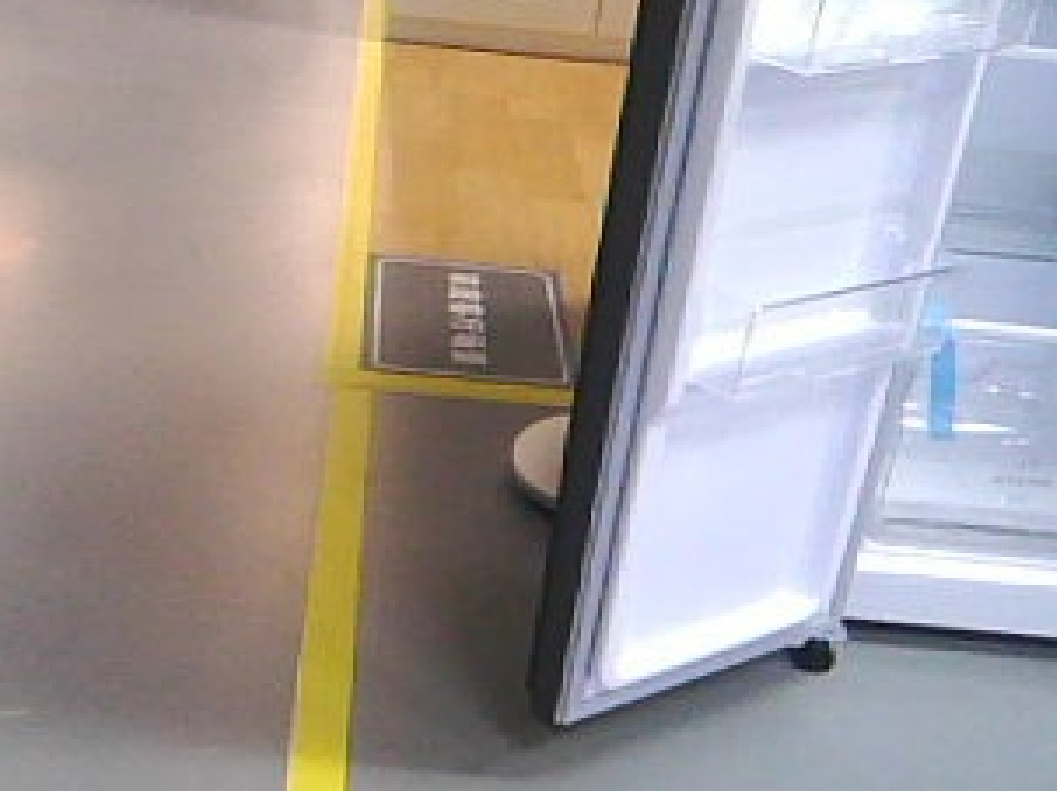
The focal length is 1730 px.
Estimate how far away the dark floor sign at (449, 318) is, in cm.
255.5
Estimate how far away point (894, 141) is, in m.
1.48
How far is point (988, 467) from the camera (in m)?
1.82
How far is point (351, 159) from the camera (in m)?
3.18
